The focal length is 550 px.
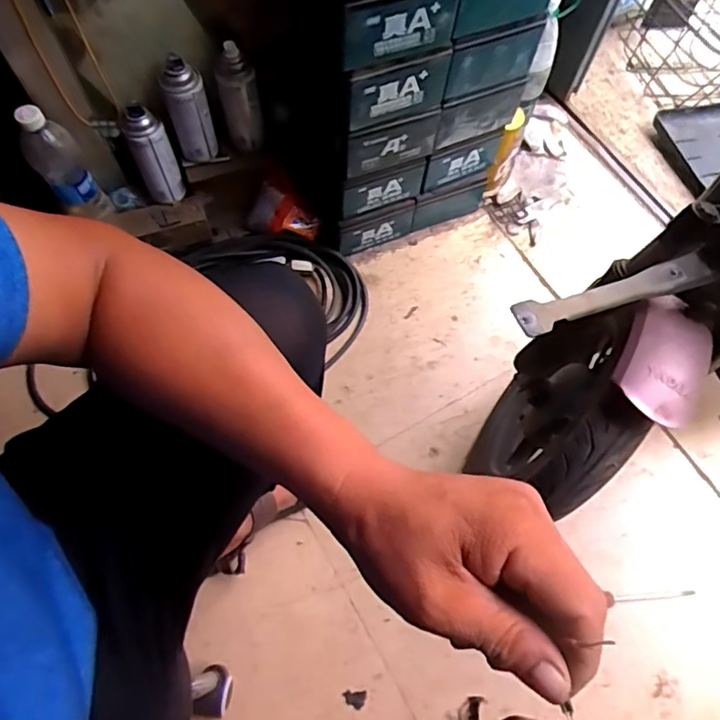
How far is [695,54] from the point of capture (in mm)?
1446

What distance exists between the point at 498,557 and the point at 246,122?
33.33 inches

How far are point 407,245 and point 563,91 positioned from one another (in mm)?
559

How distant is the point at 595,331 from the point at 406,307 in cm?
37.8

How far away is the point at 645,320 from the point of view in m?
0.581

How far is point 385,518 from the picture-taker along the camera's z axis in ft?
0.867

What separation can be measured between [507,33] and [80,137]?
63.8 centimetres

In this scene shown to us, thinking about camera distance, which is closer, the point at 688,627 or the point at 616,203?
the point at 688,627

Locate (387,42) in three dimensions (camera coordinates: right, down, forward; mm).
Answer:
(35, -398, 693)

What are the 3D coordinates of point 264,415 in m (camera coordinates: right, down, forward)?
(-0.054, 0.031, 0.312)

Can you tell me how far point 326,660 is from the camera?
0.784 meters

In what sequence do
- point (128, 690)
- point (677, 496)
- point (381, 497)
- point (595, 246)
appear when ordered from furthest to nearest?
1. point (595, 246)
2. point (677, 496)
3. point (128, 690)
4. point (381, 497)

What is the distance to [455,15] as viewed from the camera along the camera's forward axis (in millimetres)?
708

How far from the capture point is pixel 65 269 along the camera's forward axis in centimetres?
34.0

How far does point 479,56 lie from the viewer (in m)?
0.792

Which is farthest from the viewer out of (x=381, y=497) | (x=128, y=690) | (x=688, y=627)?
(x=688, y=627)

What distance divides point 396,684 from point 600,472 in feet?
1.441

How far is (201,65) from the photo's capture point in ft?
2.636

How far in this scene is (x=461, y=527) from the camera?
24.6cm

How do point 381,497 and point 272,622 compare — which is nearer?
point 381,497

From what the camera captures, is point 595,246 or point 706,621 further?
point 595,246

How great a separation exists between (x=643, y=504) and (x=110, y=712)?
2.686 feet

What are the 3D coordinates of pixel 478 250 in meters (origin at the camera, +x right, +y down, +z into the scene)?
(0.235, -0.217, 1.092)
